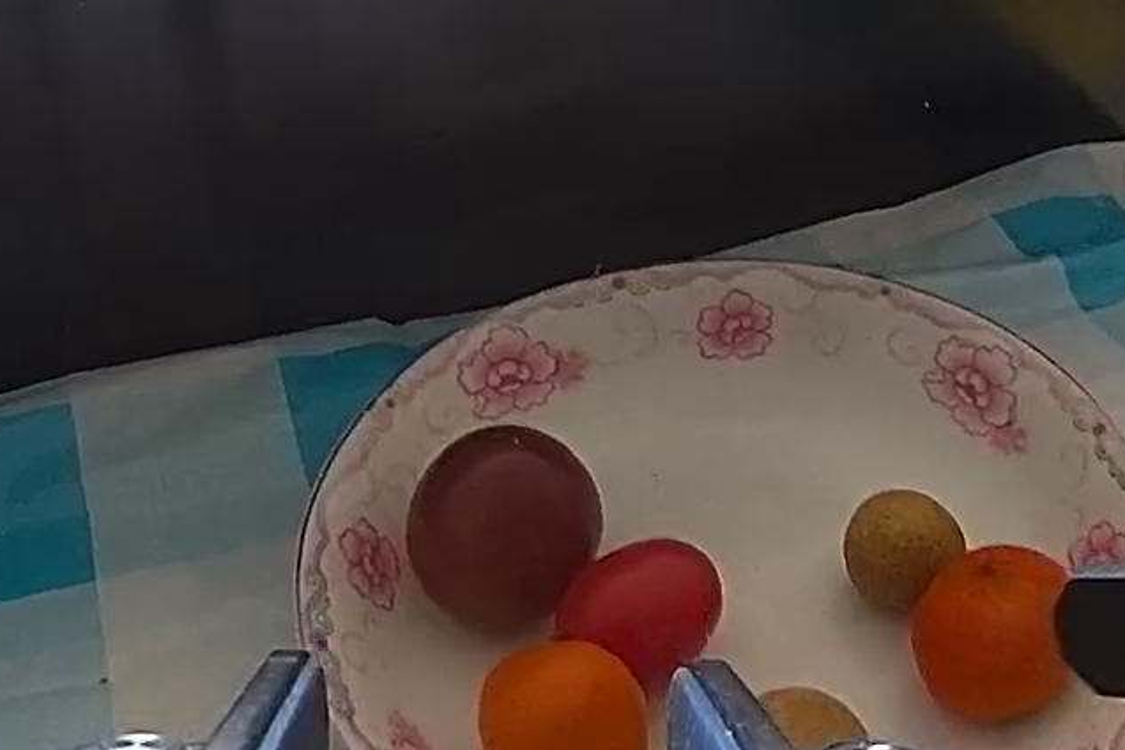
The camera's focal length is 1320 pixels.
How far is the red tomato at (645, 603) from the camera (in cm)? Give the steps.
Actual span ≈ 2.8 cm
Edge pixels: (589, 568), (707, 642)
Span in the image = √((707 - 589)² + (642 - 568)²) = 139 px
Depth = focal length · actual span / span in the image = 1320 · 2.8 / 139 = 26.6 cm
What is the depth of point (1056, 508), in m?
0.277
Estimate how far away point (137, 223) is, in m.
0.327
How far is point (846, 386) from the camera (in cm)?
31.8
